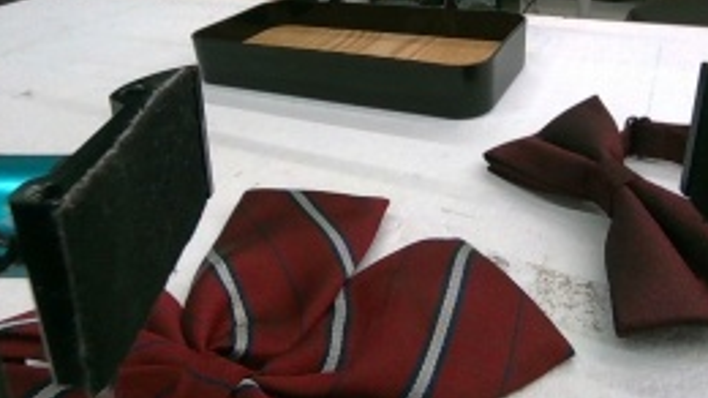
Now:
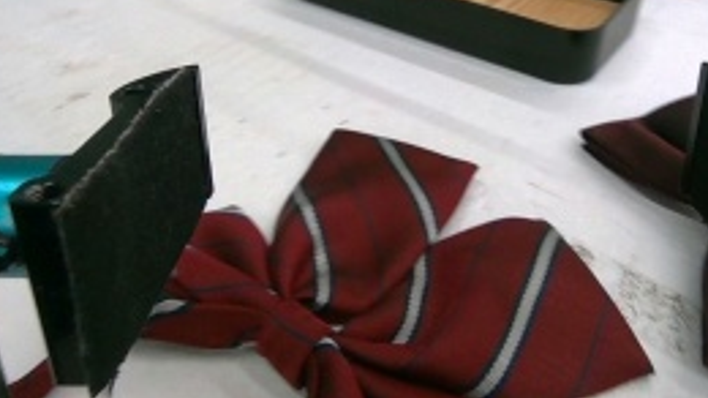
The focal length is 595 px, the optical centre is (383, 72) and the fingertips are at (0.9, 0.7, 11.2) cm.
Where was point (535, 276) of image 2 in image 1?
[451, 289]
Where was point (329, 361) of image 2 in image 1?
out of view
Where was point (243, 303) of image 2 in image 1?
[156, 362]
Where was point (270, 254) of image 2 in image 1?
[185, 315]
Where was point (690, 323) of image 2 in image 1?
[603, 304]
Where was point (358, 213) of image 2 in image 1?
[273, 263]
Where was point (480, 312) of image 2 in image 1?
[402, 330]
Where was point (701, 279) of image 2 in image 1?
[605, 262]
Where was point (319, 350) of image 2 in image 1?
[239, 392]
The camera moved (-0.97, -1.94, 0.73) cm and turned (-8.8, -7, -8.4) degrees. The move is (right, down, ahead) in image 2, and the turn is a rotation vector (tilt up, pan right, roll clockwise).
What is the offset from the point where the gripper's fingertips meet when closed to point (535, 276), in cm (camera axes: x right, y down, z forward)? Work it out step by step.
Match in image 1: (451, 289)
Lens distortion: small
With the camera's turn undone = (451, 289) rotated by (8.8, 7, 8.4) degrees = (496, 206)
Parallax in y = 206 - 276 = -70 px
Pixels from centre = 206 - 72 = 134 px
Depth = (focal length × move down - pixels from centre × move ahead) / parallax = (595 × (-1.94) - 134 × 0.73) / (-70) = (-1154.3 - 97.82) / (-70) = -1252.12 / (-70) = 17.9 cm
Right of the camera = (x - centre x) × depth / focal length = (535 - 383) × 17.9 / 595 = 4.6 cm
Down from the camera = (y - centre y) × depth / focal length = (276 - 72) × 17.9 / 595 = 6.1 cm
Offset = (right, down, depth) - fingertips = (4.6, 6.1, 17.9) - (0.9, 0.7, 11.2) = (3.7, 5.4, 6.7) cm
Would the fingertips close on that exact spot? no
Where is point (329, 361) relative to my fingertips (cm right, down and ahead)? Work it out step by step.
Match in image 1: out of view, so can't triangulate
Depth ≈ 14.2 cm
Right of the camera = (x - centre x) × depth / focal length = (329 - 383) × 14.2 / 595 = -1.3 cm
Down from the camera = (y - centre y) × depth / focal length = (361 - 72) × 14.2 / 595 = 6.9 cm
Offset = (right, down, depth) - fingertips = (-1.3, 6.9, 14.2) - (0.9, 0.7, 11.2) = (-2.2, 6.2, 3.0) cm
Would the fingertips close on that exact spot? no
